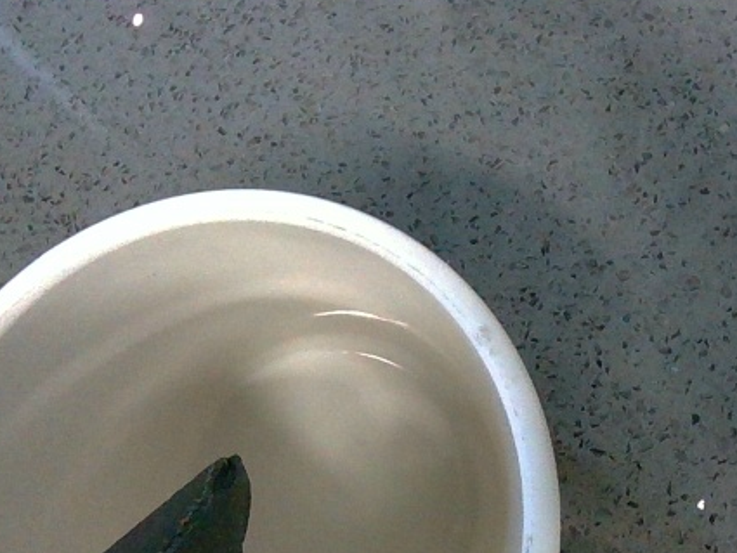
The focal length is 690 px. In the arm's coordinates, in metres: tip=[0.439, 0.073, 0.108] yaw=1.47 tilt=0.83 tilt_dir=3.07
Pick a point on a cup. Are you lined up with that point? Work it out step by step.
Cup: pixel (162, 331)
Going straight down, the gripper lands at: (504, 470)
Gap right in the image ≈ -0.064 m
Gap up in the image ≈ 0.027 m
Image right, in the arm's axes = (cos(yaw), sin(yaw)) = (cos(1.47), sin(1.47)) = (0.101, 0.995)
Image up, in the arm's axes = (-sin(yaw), cos(yaw)) = (-0.995, 0.101)
Move = gap right · image right + gap up · image up = -0.064 · (0.101, 0.995) + 0.027 · (-0.995, 0.101) = (-0.033, -0.061) m
Target = tip + move = (0.439, 0.073) + (-0.033, -0.061) = (0.406, 0.012) m
Distance to move = √((-0.033)² + (-0.061)²) = 0.069 m
Lined up (within 0.02 m)? 0.069 ≥ 0.02, so no
